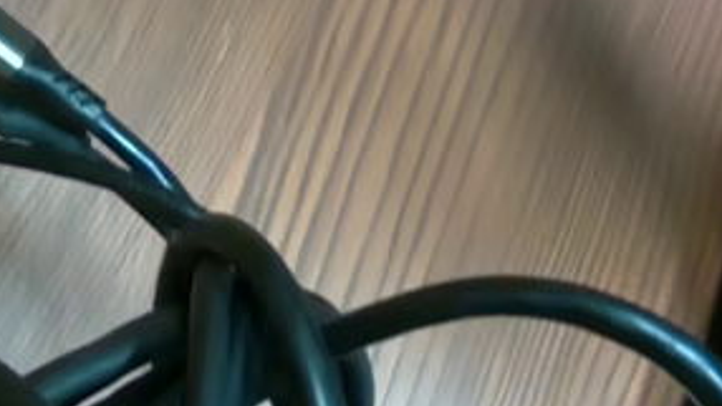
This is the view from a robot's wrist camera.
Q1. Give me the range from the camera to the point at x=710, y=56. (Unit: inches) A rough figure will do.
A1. 15 in.

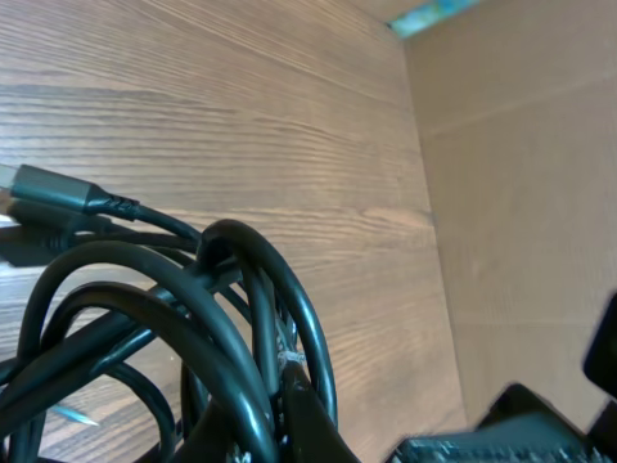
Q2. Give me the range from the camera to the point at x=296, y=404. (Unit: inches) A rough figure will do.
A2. 3 in.

